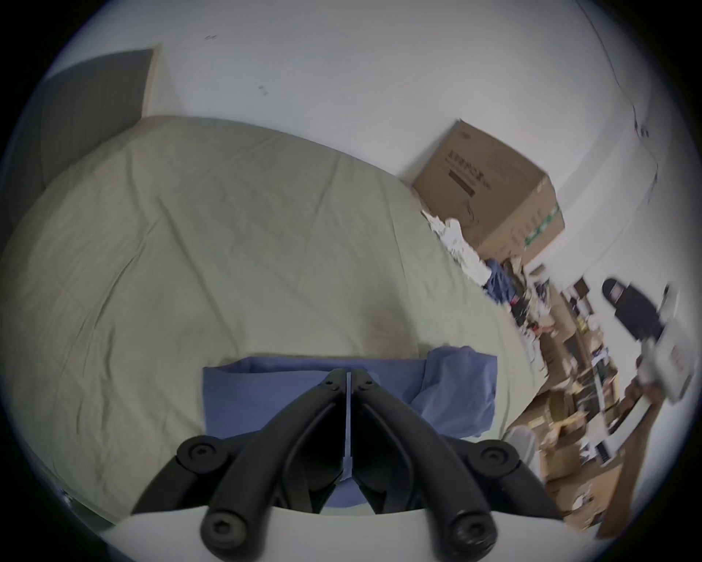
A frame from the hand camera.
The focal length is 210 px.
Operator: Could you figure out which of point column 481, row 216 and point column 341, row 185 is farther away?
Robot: point column 481, row 216
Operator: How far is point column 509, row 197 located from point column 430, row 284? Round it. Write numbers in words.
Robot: fifty-four centimetres
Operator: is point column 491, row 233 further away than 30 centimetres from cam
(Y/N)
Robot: Y
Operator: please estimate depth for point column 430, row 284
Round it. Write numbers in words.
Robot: fifty centimetres
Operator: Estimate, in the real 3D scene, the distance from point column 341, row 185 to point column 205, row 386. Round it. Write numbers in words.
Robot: sixty-one centimetres
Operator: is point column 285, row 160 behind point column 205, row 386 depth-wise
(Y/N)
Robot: Y
